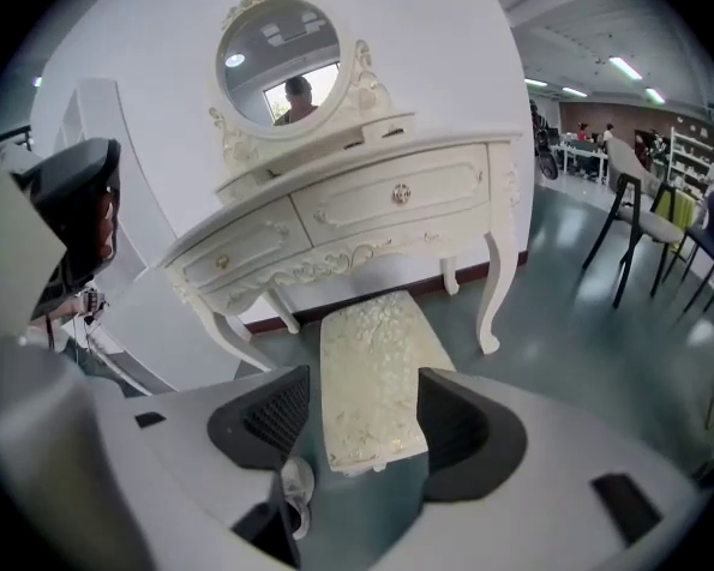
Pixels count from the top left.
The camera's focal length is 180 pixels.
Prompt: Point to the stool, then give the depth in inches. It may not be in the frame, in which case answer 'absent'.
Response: <369, 340>, 14.9 inches

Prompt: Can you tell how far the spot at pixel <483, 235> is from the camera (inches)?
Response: 14.0

